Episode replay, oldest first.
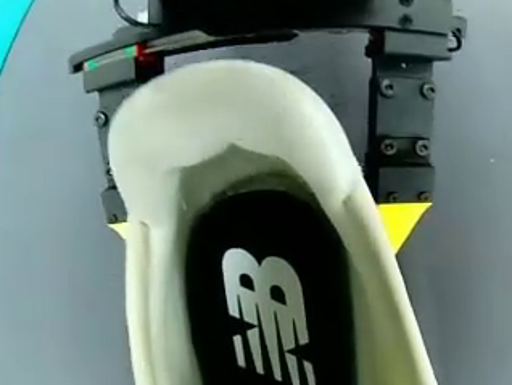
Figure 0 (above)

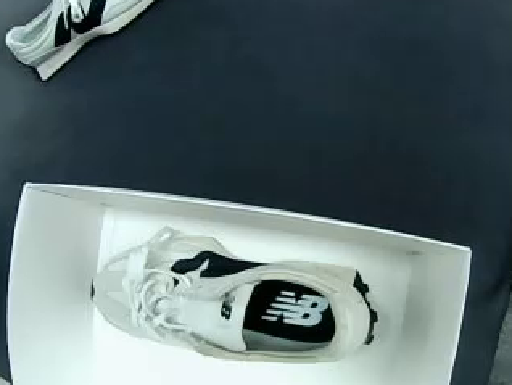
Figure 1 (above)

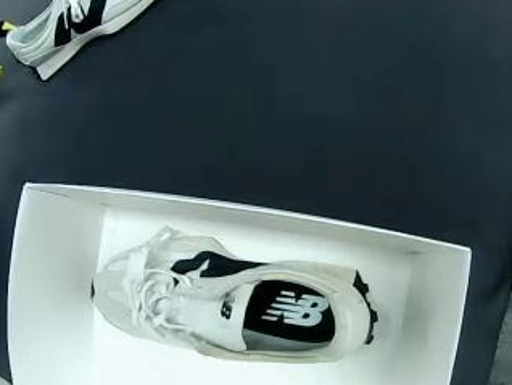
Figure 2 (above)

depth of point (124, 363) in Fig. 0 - 0.161 m
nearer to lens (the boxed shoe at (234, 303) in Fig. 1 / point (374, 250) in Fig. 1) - the boxed shoe at (234, 303) in Fig. 1
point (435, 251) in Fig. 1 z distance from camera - 0.221 m
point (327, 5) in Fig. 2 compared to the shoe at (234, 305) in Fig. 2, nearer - the shoe at (234, 305) in Fig. 2
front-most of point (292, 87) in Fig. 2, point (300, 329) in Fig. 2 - point (300, 329) in Fig. 2
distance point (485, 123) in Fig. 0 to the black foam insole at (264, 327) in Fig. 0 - 0.165 m
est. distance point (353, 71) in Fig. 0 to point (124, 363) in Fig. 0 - 0.203 m
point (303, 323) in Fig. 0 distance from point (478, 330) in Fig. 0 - 0.101 m
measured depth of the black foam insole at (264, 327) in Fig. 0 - 0.112 m
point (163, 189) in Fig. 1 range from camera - 0.391 m
